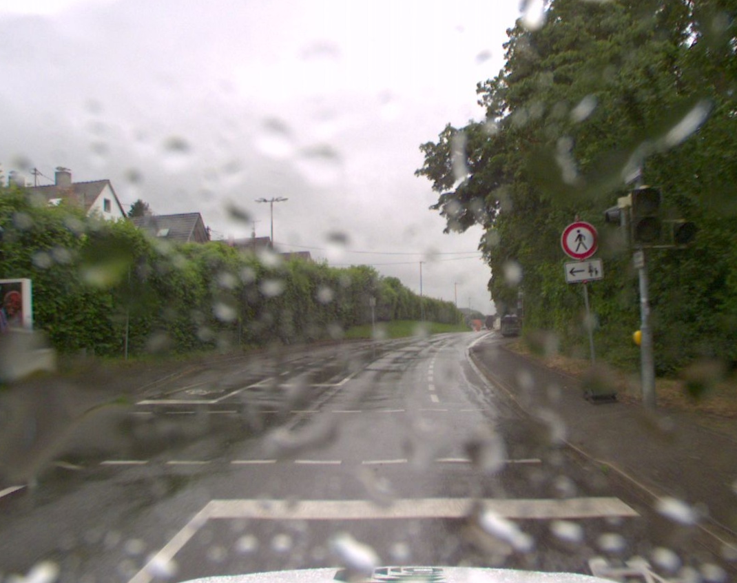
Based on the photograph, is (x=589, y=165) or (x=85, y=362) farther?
(x=85, y=362)

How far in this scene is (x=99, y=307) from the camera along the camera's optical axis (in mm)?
18697

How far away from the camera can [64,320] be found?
17291 millimetres

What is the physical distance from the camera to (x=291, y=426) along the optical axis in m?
9.54

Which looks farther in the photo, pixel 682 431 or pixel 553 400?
pixel 553 400

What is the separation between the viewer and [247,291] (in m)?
30.3

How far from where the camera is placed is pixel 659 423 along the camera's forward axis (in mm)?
8430

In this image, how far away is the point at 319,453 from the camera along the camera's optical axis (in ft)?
24.9

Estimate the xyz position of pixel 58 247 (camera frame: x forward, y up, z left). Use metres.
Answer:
(16.67, 1.06, 7.64)

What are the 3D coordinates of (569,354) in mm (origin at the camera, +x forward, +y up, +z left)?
(18033, -1720, -5492)

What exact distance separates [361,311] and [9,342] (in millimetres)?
39941

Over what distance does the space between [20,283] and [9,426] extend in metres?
4.69

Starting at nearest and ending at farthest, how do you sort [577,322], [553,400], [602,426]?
1. [602,426]
2. [553,400]
3. [577,322]

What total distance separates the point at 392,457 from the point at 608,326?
7.66m

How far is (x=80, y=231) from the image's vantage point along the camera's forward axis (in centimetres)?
1754

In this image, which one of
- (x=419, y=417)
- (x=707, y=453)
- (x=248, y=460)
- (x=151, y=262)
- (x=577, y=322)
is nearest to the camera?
(x=707, y=453)

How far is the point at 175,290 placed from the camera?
74.3 ft

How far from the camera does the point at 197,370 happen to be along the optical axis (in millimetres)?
21250

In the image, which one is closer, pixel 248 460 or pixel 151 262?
pixel 248 460

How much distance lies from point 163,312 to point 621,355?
15537mm

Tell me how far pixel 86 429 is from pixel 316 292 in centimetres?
3146

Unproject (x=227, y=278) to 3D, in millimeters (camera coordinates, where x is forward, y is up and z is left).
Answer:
(27322, 510, 5690)

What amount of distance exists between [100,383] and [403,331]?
47.3 meters
